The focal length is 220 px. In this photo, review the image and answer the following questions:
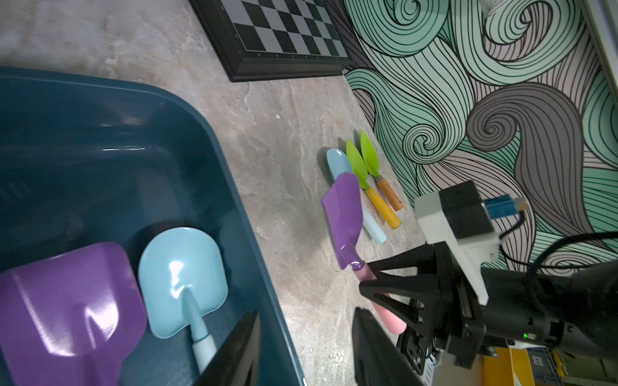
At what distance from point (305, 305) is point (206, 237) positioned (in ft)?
0.524

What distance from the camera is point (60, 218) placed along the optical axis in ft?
0.551

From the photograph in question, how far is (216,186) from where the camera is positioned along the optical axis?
20.5 cm

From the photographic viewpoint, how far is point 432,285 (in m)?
0.202

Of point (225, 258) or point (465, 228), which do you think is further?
point (225, 258)

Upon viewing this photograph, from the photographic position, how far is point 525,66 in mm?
447

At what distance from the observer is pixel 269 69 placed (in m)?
0.344

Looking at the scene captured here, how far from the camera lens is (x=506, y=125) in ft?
1.646

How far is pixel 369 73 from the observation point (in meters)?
0.597

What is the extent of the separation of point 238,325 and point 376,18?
676mm

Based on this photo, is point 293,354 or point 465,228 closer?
point 465,228

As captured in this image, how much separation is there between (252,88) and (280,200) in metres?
0.173

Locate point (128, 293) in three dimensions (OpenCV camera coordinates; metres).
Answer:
(-0.139, 0.072, 0.169)

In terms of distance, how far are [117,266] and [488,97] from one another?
705 mm

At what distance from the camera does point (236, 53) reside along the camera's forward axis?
29.6 cm

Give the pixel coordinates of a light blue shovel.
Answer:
[336, 160]

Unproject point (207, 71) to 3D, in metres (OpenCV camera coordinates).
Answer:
(-0.134, -0.157, 0.294)

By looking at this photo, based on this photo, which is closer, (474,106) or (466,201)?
(466,201)
